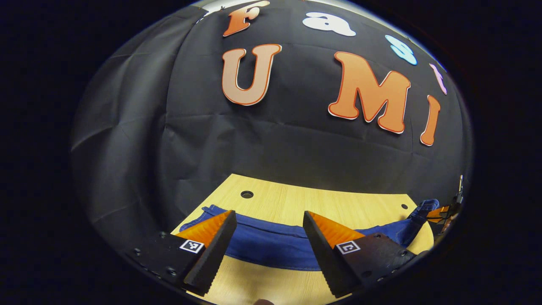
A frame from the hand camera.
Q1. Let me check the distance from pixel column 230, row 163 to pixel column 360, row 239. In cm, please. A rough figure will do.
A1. About 64 centimeters.

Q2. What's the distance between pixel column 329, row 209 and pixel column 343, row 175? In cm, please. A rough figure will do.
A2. About 19 centimeters.

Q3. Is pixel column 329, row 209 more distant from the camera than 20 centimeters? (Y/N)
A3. Y.

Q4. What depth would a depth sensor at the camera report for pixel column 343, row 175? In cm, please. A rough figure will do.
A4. About 57 centimeters.

